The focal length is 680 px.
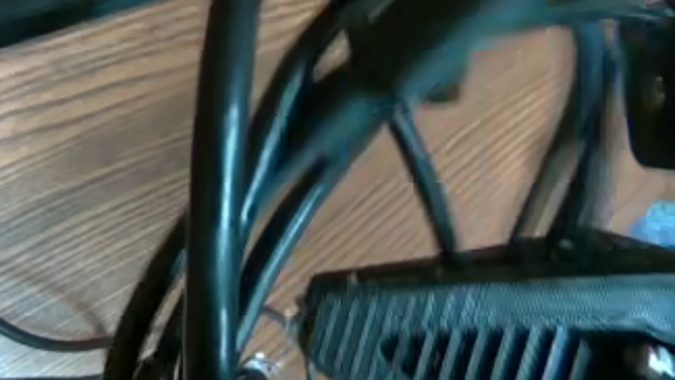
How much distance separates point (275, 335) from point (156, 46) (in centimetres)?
18.9

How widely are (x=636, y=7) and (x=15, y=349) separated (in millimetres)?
254

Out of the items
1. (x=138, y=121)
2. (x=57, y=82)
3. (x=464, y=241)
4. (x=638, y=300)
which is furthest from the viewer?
(x=464, y=241)

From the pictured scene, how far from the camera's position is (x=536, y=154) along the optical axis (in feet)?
2.02

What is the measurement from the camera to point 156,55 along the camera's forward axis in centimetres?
29.2

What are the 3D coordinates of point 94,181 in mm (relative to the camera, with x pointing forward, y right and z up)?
(282, -106, 3)

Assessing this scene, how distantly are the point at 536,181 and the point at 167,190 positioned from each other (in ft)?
1.32

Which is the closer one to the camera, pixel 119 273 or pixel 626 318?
pixel 626 318

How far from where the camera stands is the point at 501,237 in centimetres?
59.6

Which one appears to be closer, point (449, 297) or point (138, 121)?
point (449, 297)

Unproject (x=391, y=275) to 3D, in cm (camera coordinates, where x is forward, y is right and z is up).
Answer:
(14.5, 1.0, -1.7)

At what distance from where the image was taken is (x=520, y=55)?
55.2 cm

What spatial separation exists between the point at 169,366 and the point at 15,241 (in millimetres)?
203

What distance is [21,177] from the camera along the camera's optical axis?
255mm

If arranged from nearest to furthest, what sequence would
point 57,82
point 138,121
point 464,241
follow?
1. point 57,82
2. point 138,121
3. point 464,241

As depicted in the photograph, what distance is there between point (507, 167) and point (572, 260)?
44.2 cm

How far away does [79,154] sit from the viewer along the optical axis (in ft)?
0.90

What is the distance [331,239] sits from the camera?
42.1cm

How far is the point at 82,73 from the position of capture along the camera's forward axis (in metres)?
0.27

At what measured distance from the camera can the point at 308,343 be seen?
0.467 feet

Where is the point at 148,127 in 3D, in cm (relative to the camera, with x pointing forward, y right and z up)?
(29.8, -8.6, 2.8)

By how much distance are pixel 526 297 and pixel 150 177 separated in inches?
8.20

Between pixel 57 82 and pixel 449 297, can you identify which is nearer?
pixel 449 297
